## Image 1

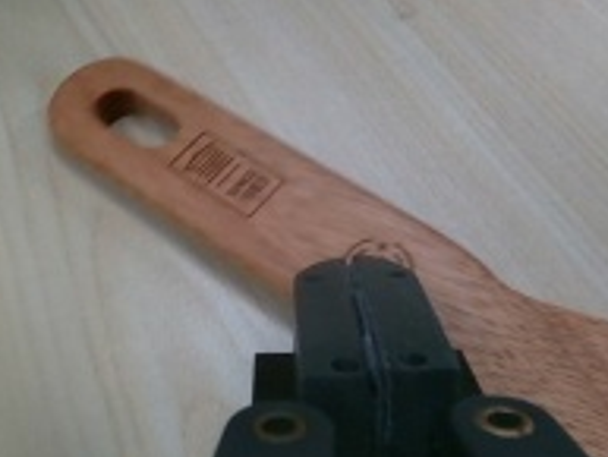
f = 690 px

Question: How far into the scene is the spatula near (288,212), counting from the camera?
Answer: Estimated at 0.111 meters.

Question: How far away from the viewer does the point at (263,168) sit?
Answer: Looks like 0.119 meters.

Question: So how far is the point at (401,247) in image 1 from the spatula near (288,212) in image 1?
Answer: The distance is about 0.019 meters.

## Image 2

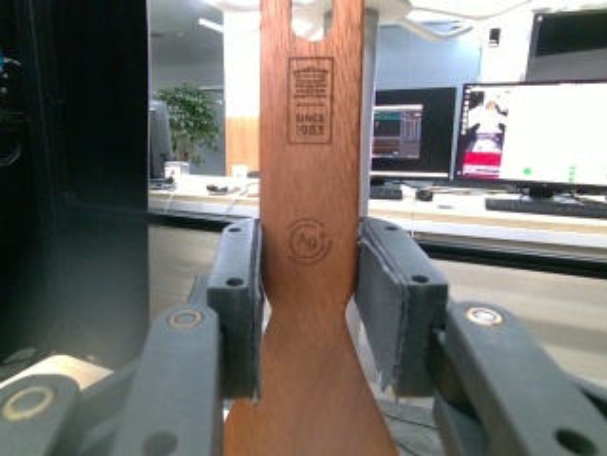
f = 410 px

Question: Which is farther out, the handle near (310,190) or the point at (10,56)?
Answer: Farther: the point at (10,56)

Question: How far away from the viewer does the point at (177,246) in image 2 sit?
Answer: Around 1.756 meters.

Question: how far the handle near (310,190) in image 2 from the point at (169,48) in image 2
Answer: Around 5.658 meters, point to point.

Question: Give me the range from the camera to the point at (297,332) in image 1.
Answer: Estimated at 0.083 meters.

